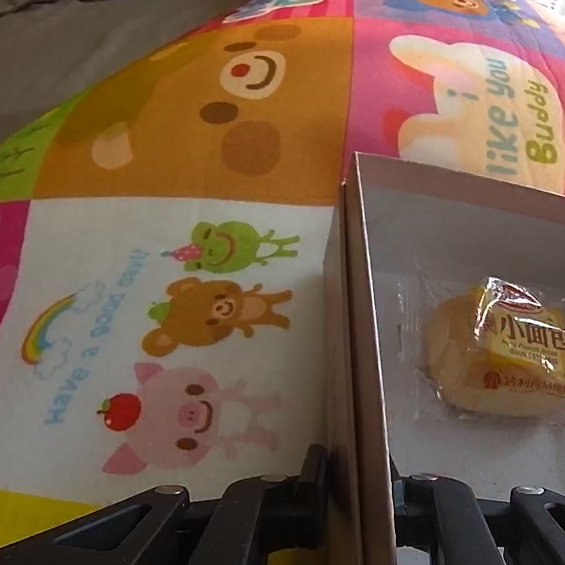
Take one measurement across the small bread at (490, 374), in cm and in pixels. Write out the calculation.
Physical size ~ 6.2 cm
Opposite edges: (427, 322), (541, 415)
Size in pixels = sqrt((541 - 427)**2 + (415 - 322)**2) = 147 px
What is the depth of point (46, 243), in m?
0.244
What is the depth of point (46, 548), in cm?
6.2
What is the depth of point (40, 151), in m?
0.259
